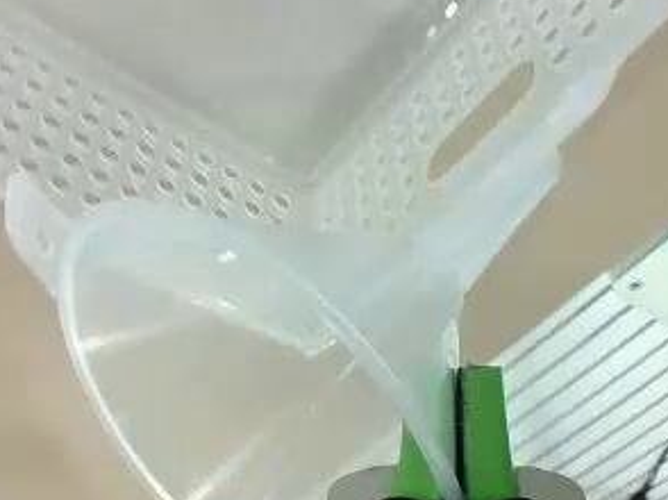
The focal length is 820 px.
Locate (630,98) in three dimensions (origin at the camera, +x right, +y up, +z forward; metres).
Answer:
(0.117, 0.060, 0.308)

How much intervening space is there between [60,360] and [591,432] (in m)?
0.48

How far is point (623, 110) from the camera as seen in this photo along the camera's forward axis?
0.31 m

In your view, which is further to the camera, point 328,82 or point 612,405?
point 612,405

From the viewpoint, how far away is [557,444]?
71.1cm

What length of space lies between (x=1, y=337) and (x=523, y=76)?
0.31 metres

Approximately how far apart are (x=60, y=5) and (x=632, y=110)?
228mm

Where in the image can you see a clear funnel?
[235, 378]

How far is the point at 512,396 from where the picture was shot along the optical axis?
66.6cm

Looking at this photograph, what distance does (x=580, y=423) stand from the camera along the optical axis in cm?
69.0

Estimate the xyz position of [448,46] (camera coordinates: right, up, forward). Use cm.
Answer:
(4.1, 7.3, 28.8)

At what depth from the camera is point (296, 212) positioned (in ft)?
1.08

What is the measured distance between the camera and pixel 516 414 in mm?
684

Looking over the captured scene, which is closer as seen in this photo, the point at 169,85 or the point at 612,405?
the point at 169,85

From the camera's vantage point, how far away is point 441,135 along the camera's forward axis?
0.892 ft

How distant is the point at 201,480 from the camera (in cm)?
17.1

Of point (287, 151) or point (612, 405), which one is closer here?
point (287, 151)

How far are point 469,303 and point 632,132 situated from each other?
4.55 inches
